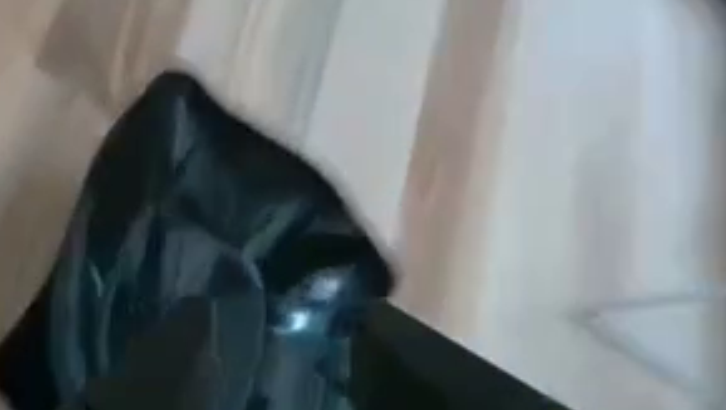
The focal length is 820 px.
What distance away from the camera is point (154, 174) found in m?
0.165

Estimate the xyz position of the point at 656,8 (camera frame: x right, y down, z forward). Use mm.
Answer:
(148, -102, 454)

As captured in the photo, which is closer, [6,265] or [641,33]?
[6,265]

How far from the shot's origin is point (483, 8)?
1.130ft

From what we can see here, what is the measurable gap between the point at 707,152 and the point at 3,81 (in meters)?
0.370

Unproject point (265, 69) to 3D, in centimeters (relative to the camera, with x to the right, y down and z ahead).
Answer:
(-3.1, -4.2, 25.2)

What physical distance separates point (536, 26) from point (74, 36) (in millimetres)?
223

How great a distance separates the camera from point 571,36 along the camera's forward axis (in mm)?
387

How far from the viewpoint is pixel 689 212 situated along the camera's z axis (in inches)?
16.69

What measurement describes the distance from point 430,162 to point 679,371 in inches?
6.39

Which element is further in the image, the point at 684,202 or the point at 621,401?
the point at 684,202

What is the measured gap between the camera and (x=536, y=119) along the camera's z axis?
351mm

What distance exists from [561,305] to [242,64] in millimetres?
163

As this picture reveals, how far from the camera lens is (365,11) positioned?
292 mm

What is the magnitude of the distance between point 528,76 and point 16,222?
0.768 ft

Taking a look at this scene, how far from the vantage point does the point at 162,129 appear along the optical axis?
0.171 meters

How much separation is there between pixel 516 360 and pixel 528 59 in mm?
129

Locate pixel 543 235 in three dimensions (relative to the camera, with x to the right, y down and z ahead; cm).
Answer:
(6.8, 1.2, 33.6)

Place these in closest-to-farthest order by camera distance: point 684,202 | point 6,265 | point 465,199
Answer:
point 6,265 → point 465,199 → point 684,202

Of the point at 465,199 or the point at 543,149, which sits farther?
the point at 543,149

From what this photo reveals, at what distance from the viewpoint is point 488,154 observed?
12.70 inches

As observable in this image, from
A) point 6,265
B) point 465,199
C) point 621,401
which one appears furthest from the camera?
point 621,401

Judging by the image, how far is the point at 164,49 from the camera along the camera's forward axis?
0.743 ft
